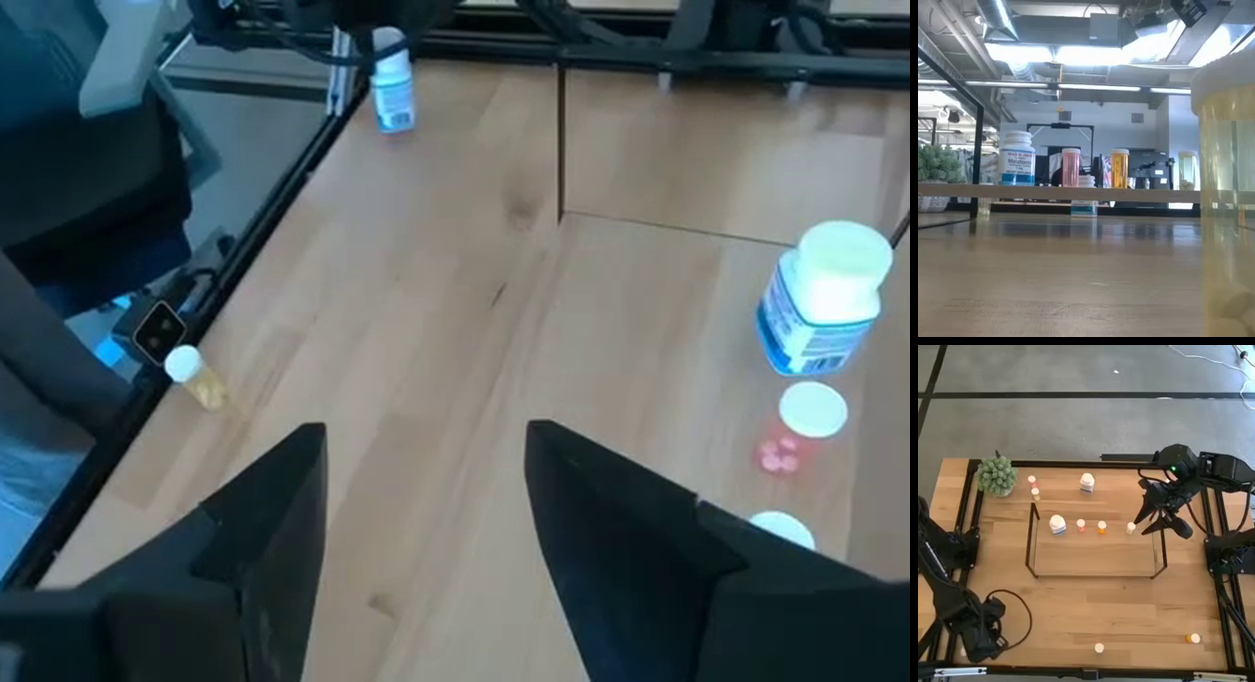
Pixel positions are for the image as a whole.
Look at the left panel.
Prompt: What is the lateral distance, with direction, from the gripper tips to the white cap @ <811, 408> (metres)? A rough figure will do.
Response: Right by 0.20 m

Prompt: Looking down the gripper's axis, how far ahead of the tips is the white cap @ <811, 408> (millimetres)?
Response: 171 mm

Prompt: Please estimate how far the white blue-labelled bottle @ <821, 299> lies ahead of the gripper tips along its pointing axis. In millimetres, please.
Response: 208 mm

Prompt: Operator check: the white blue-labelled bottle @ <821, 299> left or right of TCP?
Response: Right

